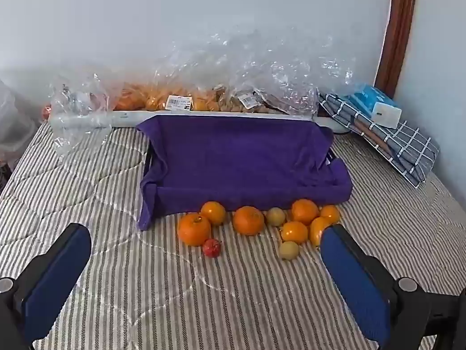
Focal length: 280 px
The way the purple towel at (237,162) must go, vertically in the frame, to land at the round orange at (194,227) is down.
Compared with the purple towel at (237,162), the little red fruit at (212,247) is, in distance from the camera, closer.
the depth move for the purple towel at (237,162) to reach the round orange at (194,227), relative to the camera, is closer
